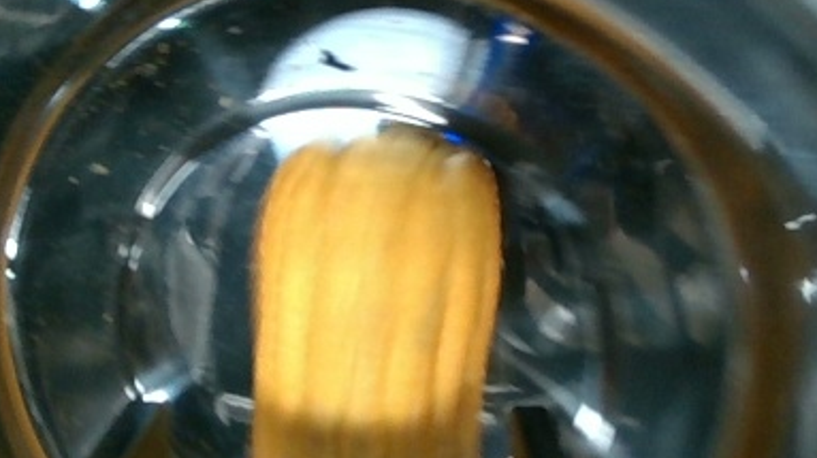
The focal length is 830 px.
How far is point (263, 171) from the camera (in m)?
0.19
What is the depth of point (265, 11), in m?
0.17
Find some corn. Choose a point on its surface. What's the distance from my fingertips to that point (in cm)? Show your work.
Where the fingertips would meet: at (343, 444), depth ~ 16.4 cm
Corn: at (374, 356), depth ~ 16.3 cm
Forward = object depth - fingertip depth = 16.3 - 16.4 = -0.1 cm
Right of the fingertips ~ 0.6 cm
Down from the fingertips ~ -1.8 cm
Distance = sqrt(forward**2 + right**2 + down**2) = sqrt((-0.1)**2 + 0.6**2 + (-1.8)**2) = 1.9 cm
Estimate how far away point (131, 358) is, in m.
0.20
